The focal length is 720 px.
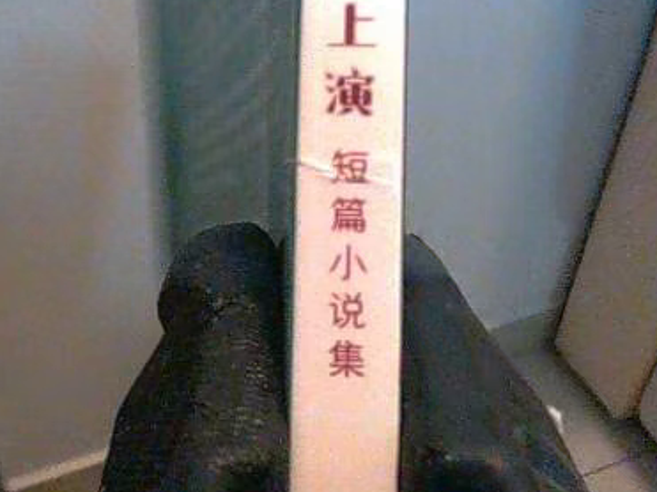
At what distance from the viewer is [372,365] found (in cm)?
6.4

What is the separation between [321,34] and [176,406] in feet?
0.119

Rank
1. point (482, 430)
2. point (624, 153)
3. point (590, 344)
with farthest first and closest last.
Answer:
point (590, 344) → point (624, 153) → point (482, 430)

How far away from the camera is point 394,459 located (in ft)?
0.207

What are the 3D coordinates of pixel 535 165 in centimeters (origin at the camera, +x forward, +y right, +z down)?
(80.1, 22.4, -8.8)

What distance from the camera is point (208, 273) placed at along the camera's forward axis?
0.075 m

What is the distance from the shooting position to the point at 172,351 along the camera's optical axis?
70 millimetres

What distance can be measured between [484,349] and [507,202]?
30.55 inches

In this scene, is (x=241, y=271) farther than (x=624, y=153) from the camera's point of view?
No

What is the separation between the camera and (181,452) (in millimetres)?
59

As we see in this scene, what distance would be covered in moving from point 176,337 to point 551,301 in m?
0.976

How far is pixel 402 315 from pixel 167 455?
0.088ft

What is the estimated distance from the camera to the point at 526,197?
2.716ft

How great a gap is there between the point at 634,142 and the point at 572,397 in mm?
394

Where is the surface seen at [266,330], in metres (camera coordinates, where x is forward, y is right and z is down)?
(0.070, -0.006, 0.008)

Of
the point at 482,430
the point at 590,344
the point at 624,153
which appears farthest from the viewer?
the point at 590,344

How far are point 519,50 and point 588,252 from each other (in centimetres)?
30.8

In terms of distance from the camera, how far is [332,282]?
0.064m

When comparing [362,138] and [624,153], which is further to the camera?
[624,153]

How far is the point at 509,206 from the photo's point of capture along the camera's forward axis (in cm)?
82.9

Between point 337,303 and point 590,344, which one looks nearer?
point 337,303

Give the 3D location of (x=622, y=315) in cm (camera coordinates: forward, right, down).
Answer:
(87.6, 34.0, 8.0)

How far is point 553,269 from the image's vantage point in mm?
942
